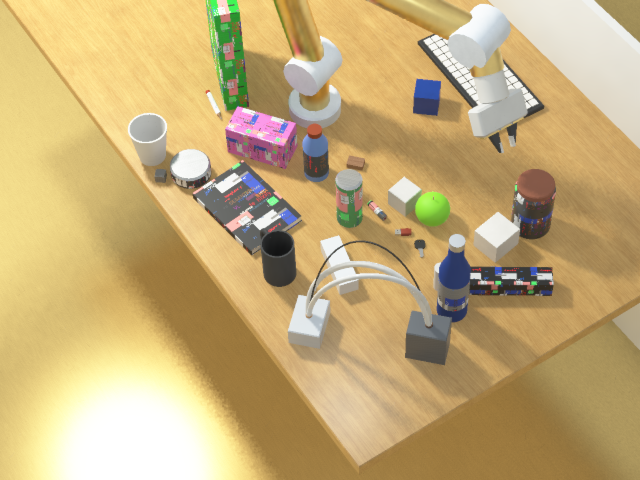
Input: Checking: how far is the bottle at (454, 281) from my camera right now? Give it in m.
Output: 2.88 m
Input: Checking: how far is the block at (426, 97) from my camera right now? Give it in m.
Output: 3.26 m
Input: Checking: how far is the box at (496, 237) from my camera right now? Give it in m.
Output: 3.04 m
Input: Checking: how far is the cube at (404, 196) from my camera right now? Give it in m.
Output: 3.11 m
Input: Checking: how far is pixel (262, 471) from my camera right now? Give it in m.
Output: 3.51 m
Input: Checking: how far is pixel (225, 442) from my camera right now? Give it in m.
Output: 3.56 m
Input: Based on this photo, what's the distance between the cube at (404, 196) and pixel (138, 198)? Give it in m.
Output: 1.08 m
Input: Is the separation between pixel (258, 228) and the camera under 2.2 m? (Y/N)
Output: N
